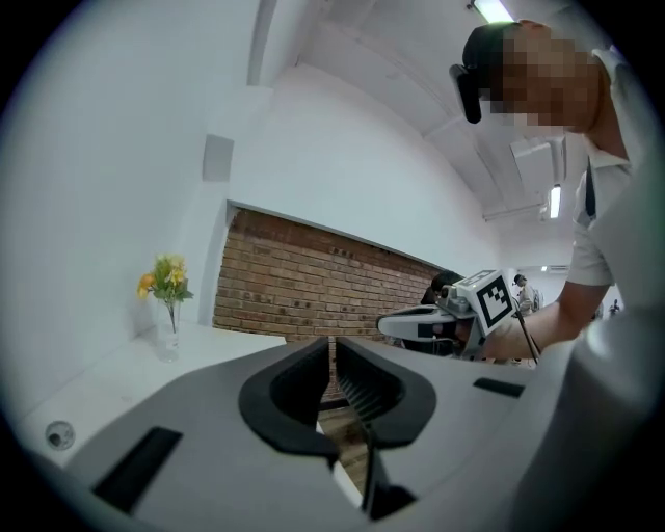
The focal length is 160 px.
The distance from the camera to the surface at (357, 186) is 100.3 centimeters.
From the lens, the surface at (234, 240) is about 82.0 centimeters away.
The distance between the lens and the surface at (347, 334) is 111.3 centimeters.
Of the surface at (423, 264) and the surface at (392, 168), the more remote from the camera is the surface at (423, 264).
